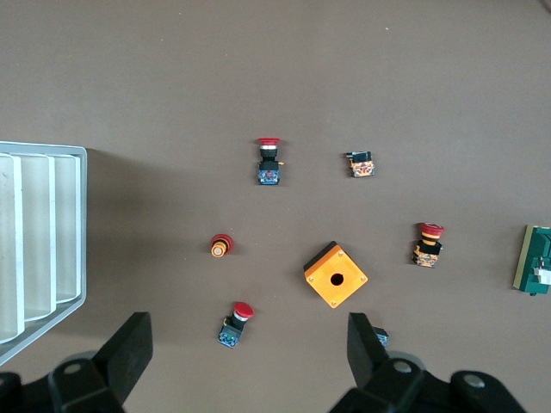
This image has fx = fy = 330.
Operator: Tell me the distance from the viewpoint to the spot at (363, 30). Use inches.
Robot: roughly 21.9 inches
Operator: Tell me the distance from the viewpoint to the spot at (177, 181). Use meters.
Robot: roughly 0.591 meters
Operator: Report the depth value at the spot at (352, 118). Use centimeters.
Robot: roughly 57.9 centimeters
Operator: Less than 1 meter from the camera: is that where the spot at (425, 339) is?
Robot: yes
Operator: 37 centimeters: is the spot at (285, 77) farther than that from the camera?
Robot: yes
